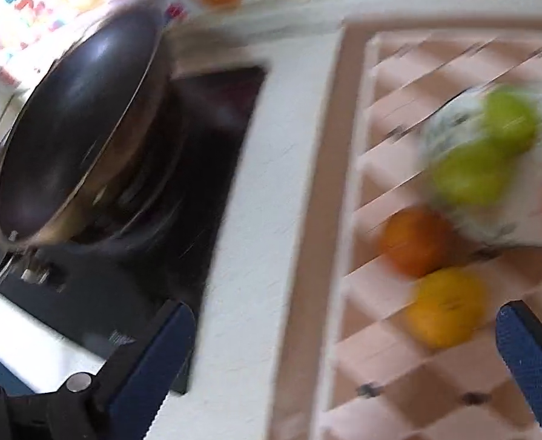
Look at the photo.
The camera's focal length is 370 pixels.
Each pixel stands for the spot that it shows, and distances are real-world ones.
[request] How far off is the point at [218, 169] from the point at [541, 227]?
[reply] 33.1 cm.
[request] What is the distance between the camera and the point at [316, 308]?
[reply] 31.4 cm.
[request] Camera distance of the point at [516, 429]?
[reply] 20.7 cm.
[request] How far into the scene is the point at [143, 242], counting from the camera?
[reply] 41.7 cm.
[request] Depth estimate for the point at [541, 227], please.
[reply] 24.3 cm.
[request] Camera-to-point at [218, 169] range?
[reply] 41.3 cm.
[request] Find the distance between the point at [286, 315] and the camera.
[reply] 32.3 cm.
